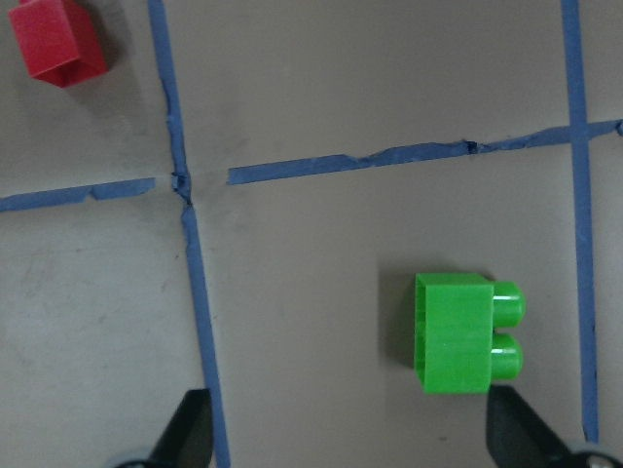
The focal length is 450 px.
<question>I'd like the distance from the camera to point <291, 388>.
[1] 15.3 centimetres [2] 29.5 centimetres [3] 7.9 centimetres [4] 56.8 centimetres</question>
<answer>2</answer>
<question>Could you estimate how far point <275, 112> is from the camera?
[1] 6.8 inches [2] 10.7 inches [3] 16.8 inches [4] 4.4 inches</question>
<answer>2</answer>
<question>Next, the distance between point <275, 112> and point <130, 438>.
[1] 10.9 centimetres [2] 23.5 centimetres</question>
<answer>2</answer>
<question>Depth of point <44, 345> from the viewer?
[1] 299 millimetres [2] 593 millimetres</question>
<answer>1</answer>
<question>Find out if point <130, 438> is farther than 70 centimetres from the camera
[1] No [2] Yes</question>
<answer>1</answer>
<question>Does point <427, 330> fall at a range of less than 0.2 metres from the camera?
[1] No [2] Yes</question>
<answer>1</answer>
